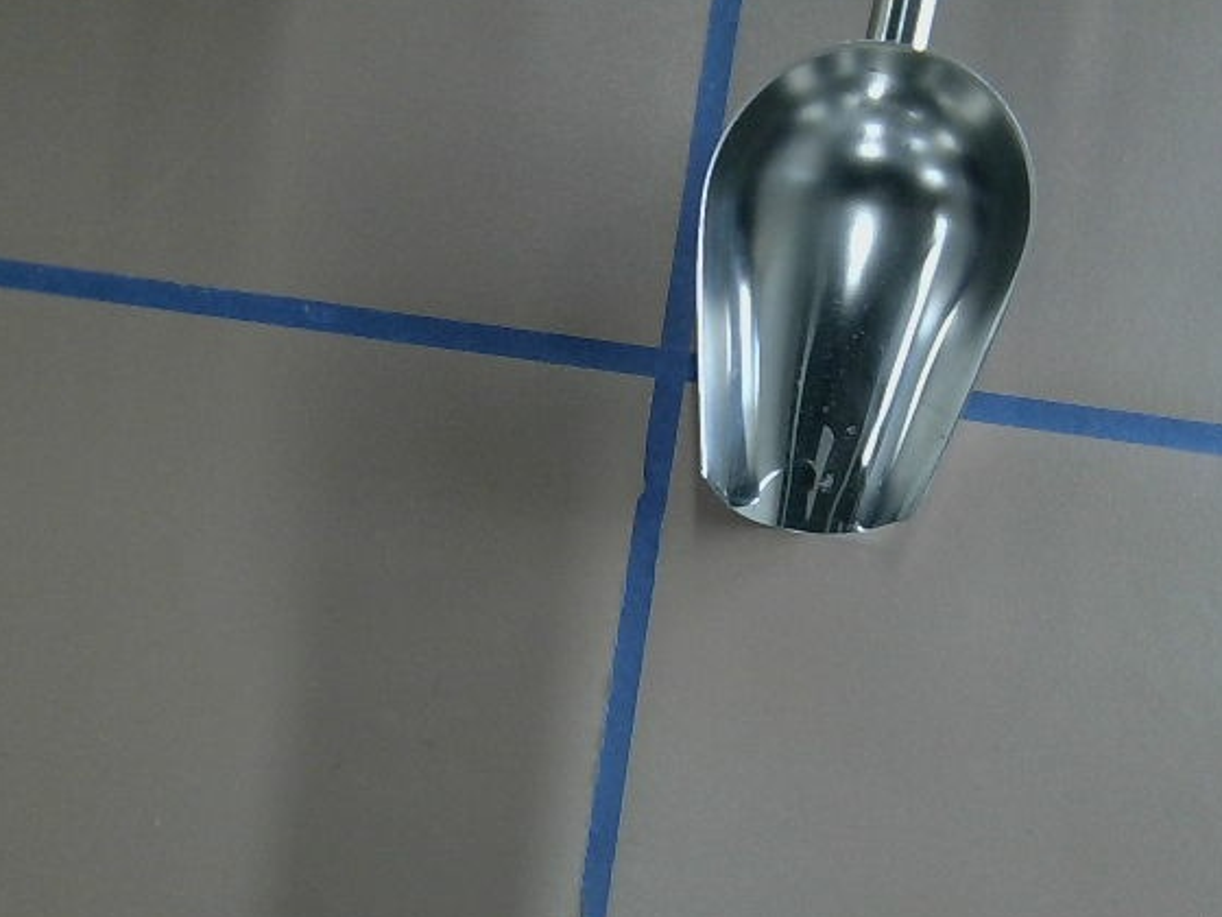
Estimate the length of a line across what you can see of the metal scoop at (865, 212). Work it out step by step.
Physical size ≈ 14.9 cm
Edge pixels: (865, 38), (865, 533)
Apparent size = 533 - 38 = 495 px
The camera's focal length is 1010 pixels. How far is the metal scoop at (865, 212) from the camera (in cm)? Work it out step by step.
Distance = focal length × physical size / apparent size = 1010 × 14.9 / 495 = 30.4 cm
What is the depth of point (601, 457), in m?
0.345
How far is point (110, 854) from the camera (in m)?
0.350
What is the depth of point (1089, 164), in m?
0.339
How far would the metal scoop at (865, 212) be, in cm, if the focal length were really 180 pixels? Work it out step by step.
Distance = focal length × physical size / apparent size = 180 × 14.9 / 495 = 5.4 cm
